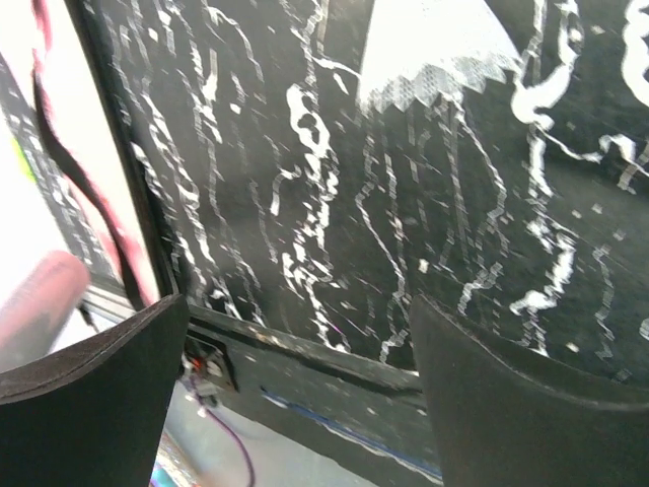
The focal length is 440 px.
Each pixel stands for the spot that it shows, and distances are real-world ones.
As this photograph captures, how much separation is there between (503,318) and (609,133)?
110mm

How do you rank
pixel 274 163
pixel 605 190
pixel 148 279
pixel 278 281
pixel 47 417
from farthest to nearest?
pixel 148 279, pixel 278 281, pixel 274 163, pixel 605 190, pixel 47 417

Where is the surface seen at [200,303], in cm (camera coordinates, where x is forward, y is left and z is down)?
(46.5, 13.4, 6.5)

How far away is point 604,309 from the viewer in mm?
210

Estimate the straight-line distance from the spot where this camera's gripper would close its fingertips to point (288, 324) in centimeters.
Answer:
23.7

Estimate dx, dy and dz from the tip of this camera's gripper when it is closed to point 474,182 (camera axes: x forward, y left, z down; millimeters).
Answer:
(72, -83, -52)

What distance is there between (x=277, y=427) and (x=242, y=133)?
13.16 inches

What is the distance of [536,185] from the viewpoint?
204mm

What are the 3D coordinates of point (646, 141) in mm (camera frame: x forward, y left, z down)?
(172, -123, -39)

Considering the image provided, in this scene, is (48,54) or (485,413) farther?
(48,54)

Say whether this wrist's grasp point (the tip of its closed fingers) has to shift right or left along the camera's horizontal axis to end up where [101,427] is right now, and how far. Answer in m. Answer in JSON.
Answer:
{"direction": "left", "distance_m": 0.035}

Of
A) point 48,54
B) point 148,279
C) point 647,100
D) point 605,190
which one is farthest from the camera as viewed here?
point 148,279

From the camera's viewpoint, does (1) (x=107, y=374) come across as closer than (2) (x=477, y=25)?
Yes

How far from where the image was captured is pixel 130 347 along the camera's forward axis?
9.8 centimetres

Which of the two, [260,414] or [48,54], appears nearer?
[48,54]

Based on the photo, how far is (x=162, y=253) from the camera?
0.454 m

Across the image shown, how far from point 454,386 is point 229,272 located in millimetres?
314

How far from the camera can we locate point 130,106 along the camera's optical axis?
0.378m

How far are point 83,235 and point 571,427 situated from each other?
0.651 meters

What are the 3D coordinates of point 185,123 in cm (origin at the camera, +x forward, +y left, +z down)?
(34.0, 11.0, -9.5)

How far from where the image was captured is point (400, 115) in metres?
0.229

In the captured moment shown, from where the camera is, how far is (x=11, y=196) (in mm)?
646

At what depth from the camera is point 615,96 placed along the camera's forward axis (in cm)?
17.2

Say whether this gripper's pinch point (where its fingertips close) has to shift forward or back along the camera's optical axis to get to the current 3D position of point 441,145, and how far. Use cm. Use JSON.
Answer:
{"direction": "forward", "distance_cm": 7.4}

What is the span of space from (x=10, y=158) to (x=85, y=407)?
729 millimetres

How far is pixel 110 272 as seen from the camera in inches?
23.46

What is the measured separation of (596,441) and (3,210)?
0.788 meters
